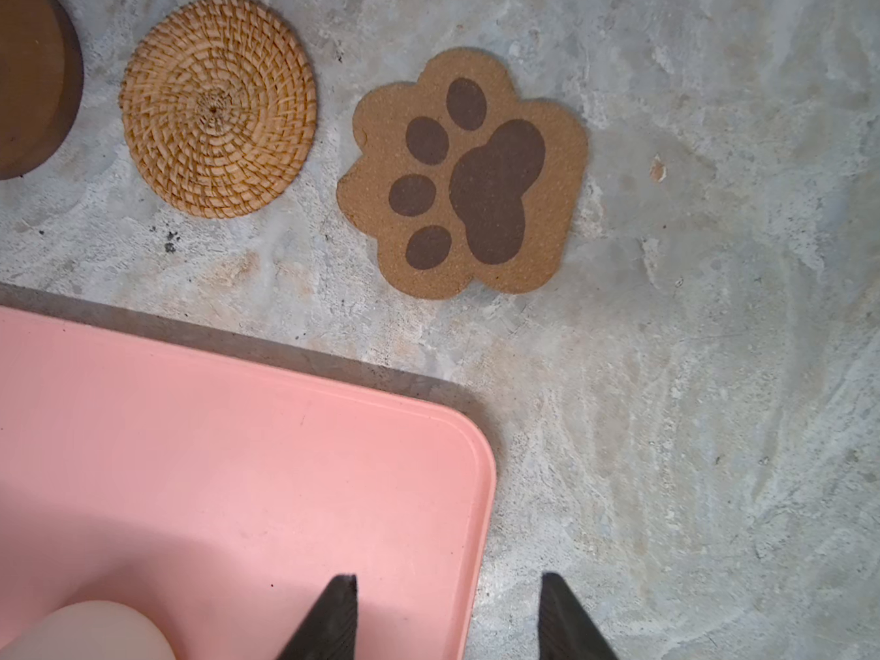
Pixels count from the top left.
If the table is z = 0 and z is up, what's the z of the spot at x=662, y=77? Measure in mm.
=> 0
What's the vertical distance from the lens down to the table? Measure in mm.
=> 233
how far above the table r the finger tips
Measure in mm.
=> 141
